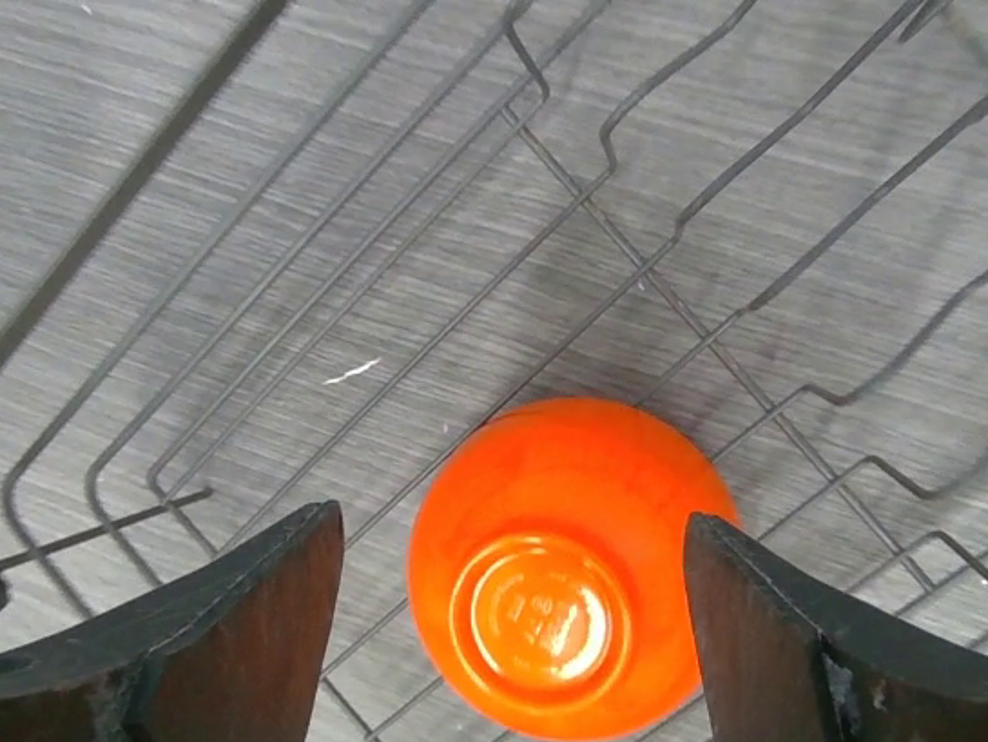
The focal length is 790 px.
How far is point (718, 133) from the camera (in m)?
0.261
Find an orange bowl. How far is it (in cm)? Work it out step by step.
Pixel: (568, 490)
Edge pixels: (525, 733), (604, 401)
Apparent span = sqrt((604 - 525)^2 + (733 - 401)^2) = 341 px
Real span: about 10.1 cm
Depth = focal length * real span / apparent span = 790 * 10.1 / 341 = 23.4 cm
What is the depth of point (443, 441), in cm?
29.8
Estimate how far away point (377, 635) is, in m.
0.317
